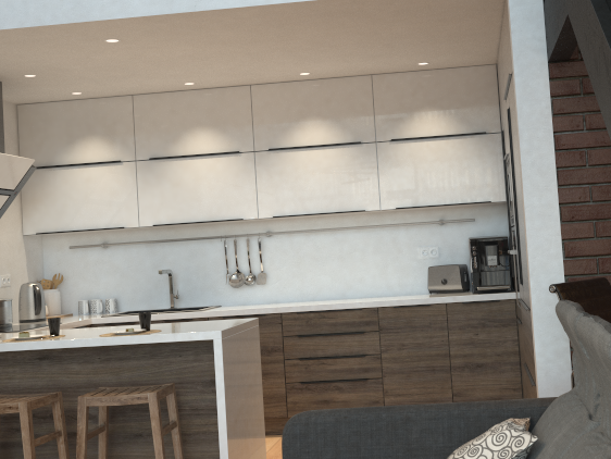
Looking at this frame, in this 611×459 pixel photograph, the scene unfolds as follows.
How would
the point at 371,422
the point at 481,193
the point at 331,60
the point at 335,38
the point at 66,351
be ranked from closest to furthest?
the point at 371,422 < the point at 66,351 < the point at 335,38 < the point at 331,60 < the point at 481,193

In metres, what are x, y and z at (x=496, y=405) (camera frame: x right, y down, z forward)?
(0.63, 0.58, 3.17)

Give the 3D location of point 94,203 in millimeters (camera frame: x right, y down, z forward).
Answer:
(-1500, -185, 6979)

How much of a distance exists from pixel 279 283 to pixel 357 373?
40.6 inches

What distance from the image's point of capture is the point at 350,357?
6360 millimetres

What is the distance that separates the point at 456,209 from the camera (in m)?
6.85

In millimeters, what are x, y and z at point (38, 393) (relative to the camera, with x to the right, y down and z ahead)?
(-1354, 830, 5049)

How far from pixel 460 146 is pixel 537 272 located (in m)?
2.26

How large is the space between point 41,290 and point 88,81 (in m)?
1.49

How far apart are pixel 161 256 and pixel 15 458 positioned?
7.85 feet

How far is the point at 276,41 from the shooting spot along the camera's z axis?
5.47 m

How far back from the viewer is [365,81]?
21.8 ft

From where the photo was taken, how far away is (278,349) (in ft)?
21.2

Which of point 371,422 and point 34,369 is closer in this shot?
point 371,422

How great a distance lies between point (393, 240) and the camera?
6924 mm

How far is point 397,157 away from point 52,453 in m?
2.96

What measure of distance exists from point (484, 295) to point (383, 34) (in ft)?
6.15

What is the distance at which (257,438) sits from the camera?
206 inches

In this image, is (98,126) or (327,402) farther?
(98,126)

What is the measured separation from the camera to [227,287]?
713 centimetres

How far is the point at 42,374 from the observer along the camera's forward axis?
16.6ft

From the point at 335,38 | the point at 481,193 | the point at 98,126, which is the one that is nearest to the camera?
the point at 335,38

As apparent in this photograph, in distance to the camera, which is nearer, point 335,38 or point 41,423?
point 41,423
